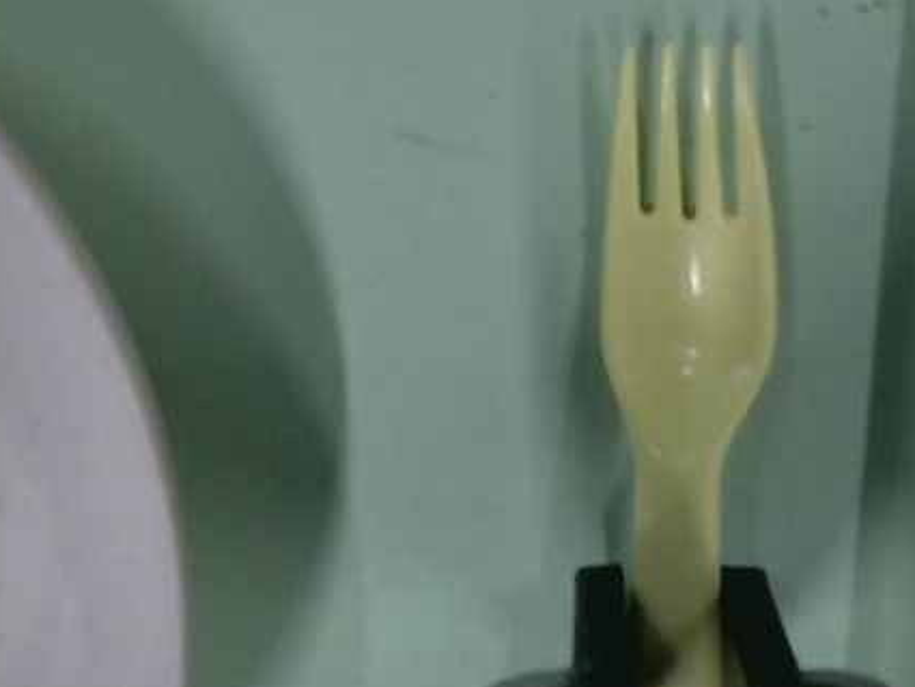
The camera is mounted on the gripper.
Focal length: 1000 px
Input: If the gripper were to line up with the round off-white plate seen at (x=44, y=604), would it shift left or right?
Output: Left.
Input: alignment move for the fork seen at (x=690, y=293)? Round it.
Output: The move is 0.00 m to the right and 0.06 m up.
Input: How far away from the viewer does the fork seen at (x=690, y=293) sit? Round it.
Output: Estimated at 0.14 m.
